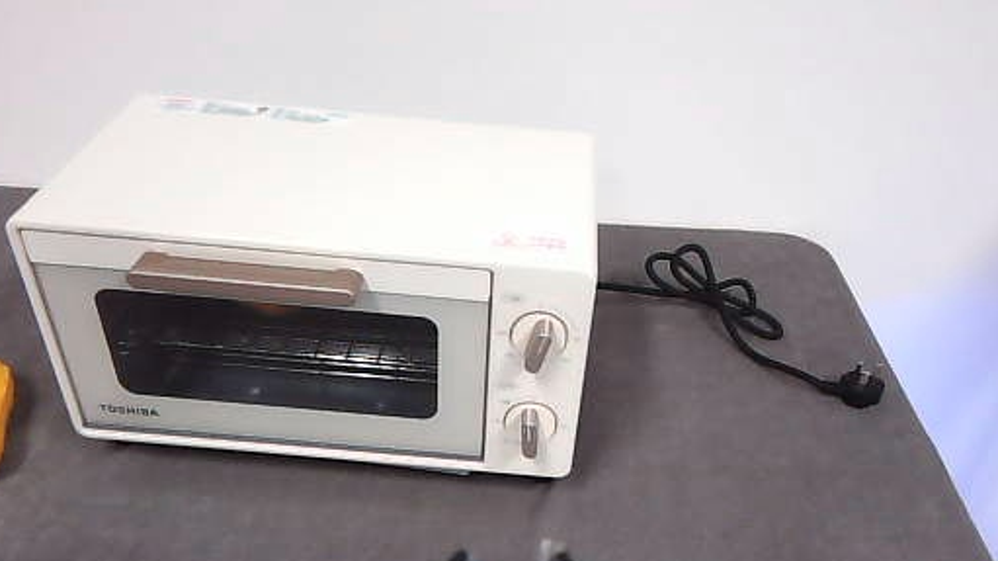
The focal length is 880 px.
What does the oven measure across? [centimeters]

35.8

